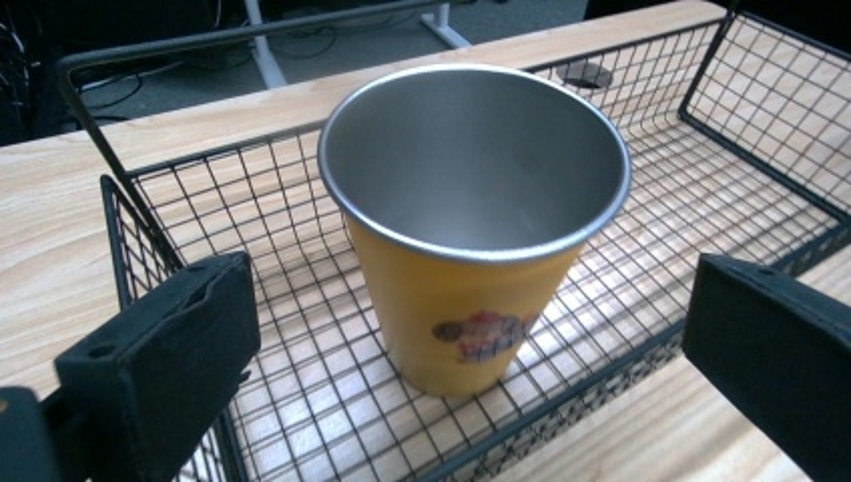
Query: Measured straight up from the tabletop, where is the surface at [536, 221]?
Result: 6.8 cm.
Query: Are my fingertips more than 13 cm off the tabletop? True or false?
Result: False.
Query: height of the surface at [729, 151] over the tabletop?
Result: 0.0 cm.
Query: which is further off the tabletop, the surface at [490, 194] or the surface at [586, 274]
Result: The surface at [490, 194].
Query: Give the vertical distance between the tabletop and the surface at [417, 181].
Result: 7.1 cm.
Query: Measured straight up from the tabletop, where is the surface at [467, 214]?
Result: 5.4 cm.
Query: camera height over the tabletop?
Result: 18.7 cm.
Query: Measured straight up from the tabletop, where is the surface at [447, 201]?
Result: 6.0 cm.
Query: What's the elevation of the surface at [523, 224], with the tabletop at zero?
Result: 6.2 cm.
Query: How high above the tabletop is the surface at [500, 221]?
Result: 5.7 cm.
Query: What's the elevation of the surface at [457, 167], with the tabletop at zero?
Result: 7.5 cm.
